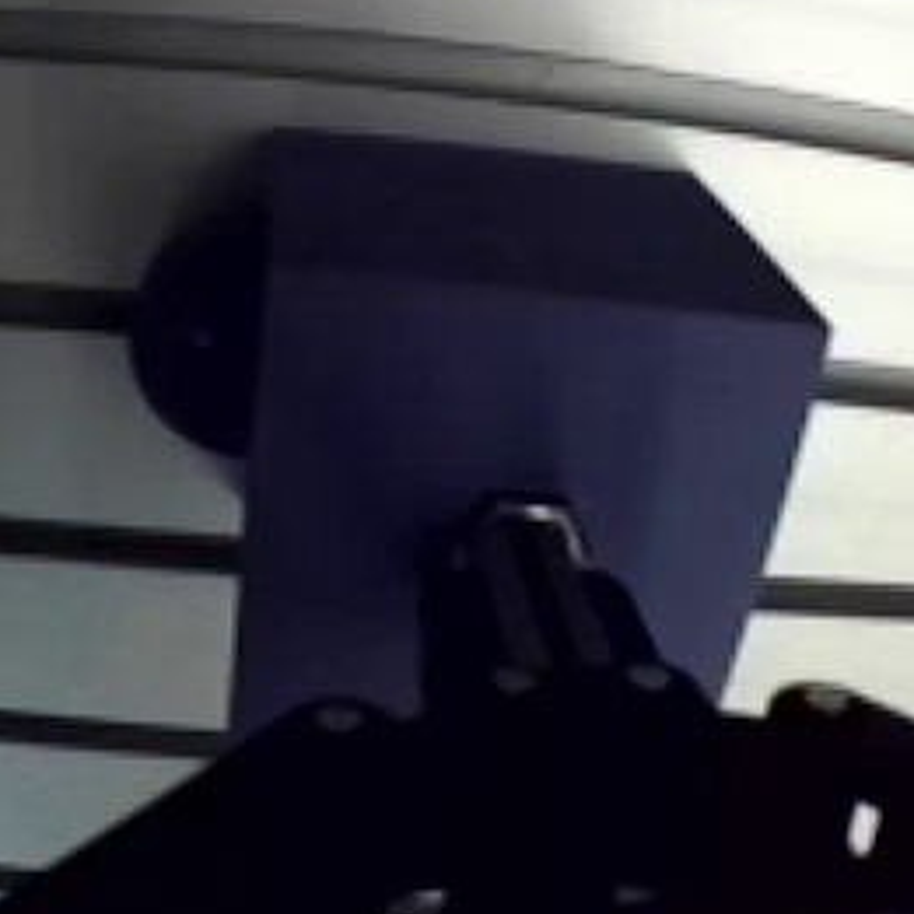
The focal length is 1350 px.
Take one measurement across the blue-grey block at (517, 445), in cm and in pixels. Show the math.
Real span ≈ 7.3 cm
Edge pixels: (255, 431), (794, 460)
Apparent span = √((794 - 255)² + (460 - 431)²) = 540 px
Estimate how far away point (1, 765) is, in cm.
29.5
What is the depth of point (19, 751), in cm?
29.3
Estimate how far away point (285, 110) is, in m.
0.22
